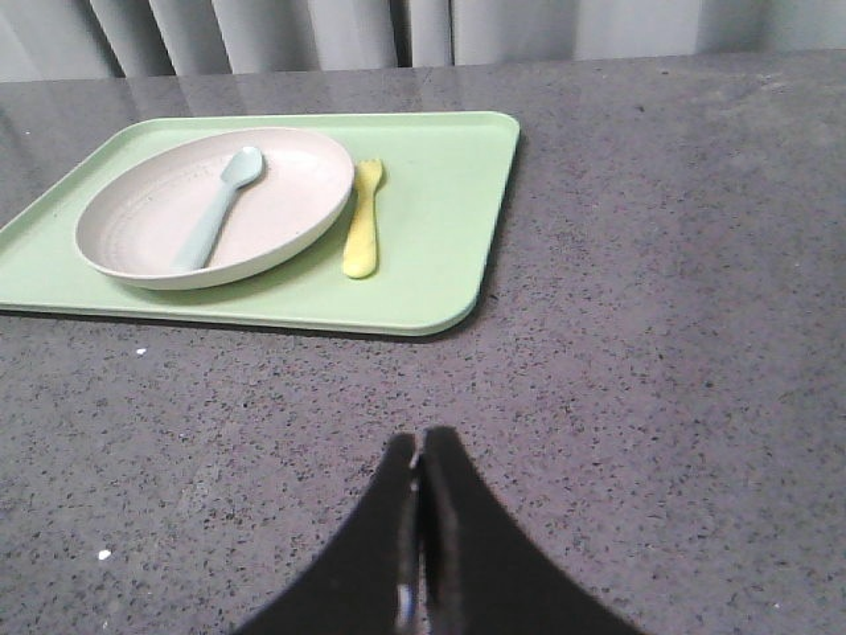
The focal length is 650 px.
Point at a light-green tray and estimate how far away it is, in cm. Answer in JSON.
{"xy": [447, 159], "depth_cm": 51.4}
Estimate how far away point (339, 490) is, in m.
0.296
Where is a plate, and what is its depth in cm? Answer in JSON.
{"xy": [134, 228], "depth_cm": 48.0}
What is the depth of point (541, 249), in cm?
41.2
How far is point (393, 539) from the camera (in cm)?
7.8
